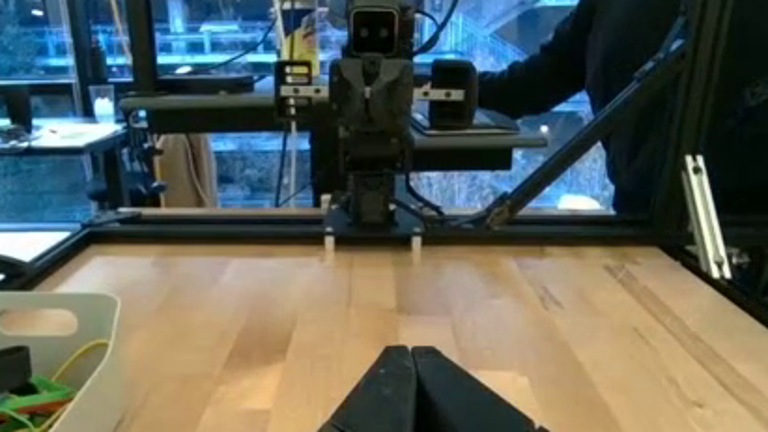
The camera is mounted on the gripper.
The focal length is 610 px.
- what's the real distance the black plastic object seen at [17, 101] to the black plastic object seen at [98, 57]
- It comes to 59.5 cm.
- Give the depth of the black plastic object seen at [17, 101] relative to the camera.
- It's roughly 237.9 cm from the lens.
